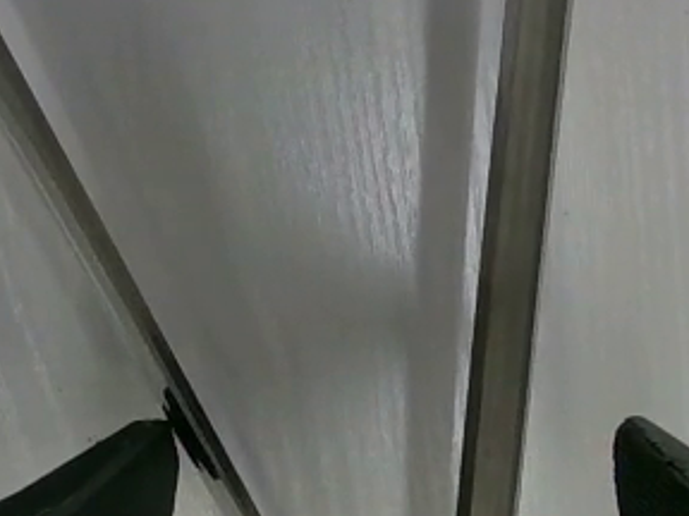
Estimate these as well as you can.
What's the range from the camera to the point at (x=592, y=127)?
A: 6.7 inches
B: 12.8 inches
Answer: A: 6.7 inches
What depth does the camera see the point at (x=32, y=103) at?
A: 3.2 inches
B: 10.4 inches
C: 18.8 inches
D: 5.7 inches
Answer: D: 5.7 inches
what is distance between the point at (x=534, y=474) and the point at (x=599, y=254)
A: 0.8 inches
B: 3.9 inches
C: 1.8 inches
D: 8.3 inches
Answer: C: 1.8 inches
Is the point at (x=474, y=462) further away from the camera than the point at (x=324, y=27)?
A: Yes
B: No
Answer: A: Yes
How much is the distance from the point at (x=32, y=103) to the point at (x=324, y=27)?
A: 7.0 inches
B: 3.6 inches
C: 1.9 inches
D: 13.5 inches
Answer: C: 1.9 inches
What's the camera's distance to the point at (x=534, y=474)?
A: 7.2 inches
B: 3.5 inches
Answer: A: 7.2 inches
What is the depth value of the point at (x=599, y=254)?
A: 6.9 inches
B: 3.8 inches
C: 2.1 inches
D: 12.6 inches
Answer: A: 6.9 inches
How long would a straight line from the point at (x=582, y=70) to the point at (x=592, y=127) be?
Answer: 0.4 inches
